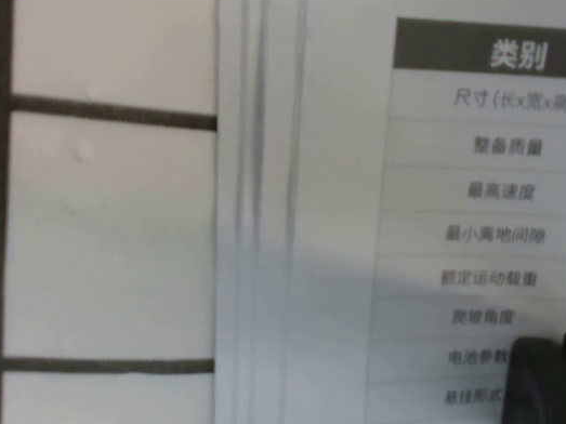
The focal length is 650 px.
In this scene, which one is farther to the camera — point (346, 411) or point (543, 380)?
point (346, 411)

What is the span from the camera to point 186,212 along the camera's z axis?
106 mm

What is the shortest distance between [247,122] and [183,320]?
35 millimetres

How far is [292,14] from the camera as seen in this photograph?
9.9 centimetres

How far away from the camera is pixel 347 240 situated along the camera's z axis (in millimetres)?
106

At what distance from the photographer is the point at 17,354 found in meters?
0.105

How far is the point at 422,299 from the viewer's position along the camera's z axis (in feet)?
0.358

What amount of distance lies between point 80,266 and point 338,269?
41mm

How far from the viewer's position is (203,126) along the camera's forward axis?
0.103 metres

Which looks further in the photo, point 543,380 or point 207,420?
point 207,420

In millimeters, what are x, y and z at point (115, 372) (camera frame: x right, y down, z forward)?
(-28, 27, 109)

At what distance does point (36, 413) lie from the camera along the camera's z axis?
108 millimetres

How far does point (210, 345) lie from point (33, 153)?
42mm

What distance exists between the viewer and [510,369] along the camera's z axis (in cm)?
11.1

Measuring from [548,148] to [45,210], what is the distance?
0.080m

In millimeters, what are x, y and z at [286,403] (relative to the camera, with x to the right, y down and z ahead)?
(1, 33, 112)

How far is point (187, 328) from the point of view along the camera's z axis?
11.0cm

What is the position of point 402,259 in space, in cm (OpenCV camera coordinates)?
(2.0, 0.8, 10.7)

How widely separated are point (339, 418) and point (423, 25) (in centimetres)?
6.6

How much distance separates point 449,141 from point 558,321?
0.123 feet

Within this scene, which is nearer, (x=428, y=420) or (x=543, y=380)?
(x=543, y=380)
